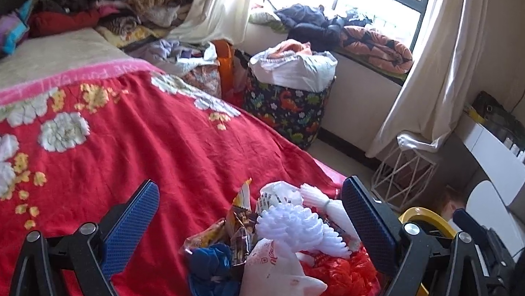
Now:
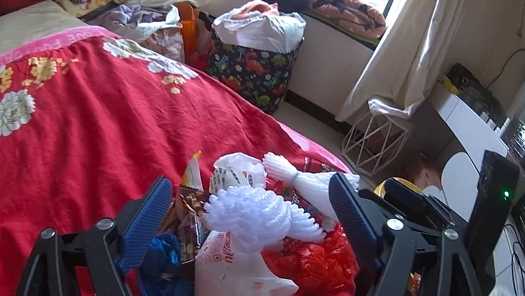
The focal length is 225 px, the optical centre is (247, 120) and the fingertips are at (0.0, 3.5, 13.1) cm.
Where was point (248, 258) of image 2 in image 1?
[288, 262]
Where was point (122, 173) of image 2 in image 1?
[178, 194]
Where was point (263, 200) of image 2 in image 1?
[305, 212]
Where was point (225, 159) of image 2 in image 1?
[270, 186]
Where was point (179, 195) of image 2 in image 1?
[232, 213]
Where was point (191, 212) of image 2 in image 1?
[242, 227]
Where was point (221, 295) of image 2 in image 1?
[265, 291]
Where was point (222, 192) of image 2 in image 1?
[272, 208]
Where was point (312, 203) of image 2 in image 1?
[340, 226]
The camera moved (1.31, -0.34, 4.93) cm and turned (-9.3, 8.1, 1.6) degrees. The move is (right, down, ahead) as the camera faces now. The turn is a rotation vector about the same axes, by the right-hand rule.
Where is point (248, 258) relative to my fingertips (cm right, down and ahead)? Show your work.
Same point in image 1: (288, 262)
Lens distortion: too large to triangulate
Depth ≈ 13.5 cm
Right of the camera ≈ 0.1 cm
Down from the camera ≈ 9.6 cm
From the fingertips = (right, down, depth) − fingertips = (0.1, 9.6, 13.5) − (0.0, 3.5, 13.1) = (0.1, 6.1, 0.4) cm
If I closed now, would that point be between the fingertips? no
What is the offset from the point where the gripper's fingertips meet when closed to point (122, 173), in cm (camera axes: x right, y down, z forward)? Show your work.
Same point in image 1: (178, 194)
Lens distortion: too large to triangulate
Depth ≈ 21.0 cm
Right of the camera ≈ -13.4 cm
Down from the camera ≈ 5.6 cm
From the fingertips = (right, down, depth) − fingertips = (-13.4, 5.6, 21.0) − (0.0, 3.5, 13.1) = (-13.4, 2.1, 7.9) cm
If I closed now, would that point be between the fingertips? no
